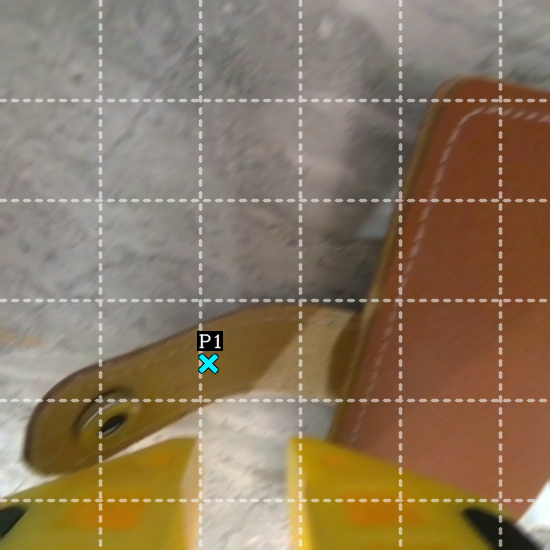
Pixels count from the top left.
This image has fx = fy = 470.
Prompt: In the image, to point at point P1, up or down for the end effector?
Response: up

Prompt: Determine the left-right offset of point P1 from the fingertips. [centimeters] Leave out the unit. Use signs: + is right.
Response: -0.6

